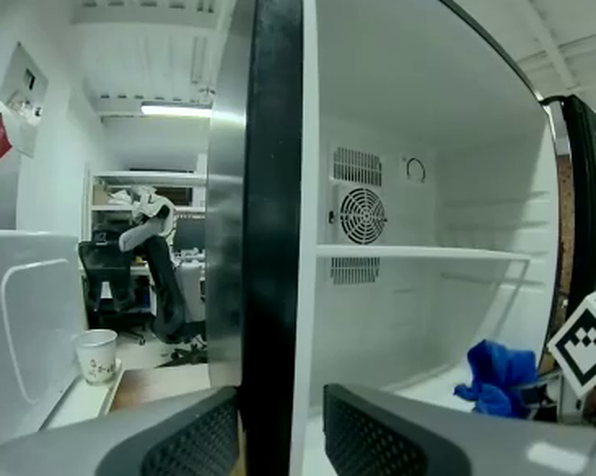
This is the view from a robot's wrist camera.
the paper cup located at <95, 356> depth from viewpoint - 0.283 meters
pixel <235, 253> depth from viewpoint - 0.102 meters
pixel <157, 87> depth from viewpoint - 2.539 meters
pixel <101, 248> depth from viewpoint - 1.932 meters
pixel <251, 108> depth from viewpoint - 0.083 meters
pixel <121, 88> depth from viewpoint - 2.416 meters
